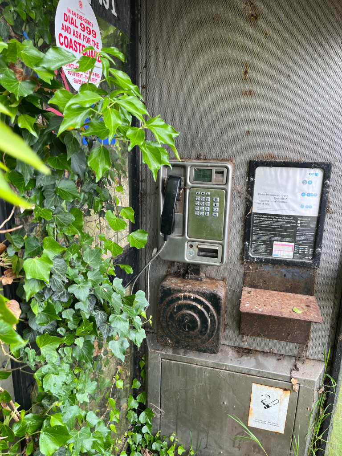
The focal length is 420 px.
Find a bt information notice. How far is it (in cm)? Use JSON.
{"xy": [285, 212], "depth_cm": 135.0}
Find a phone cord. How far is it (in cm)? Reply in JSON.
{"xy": [146, 266], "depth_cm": 148.9}
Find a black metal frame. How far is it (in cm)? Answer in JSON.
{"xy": [321, 213], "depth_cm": 132.1}
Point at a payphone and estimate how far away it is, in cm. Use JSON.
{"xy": [195, 246], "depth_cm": 136.2}
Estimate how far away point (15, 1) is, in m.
0.86
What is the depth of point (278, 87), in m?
1.30
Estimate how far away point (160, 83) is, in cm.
139.5
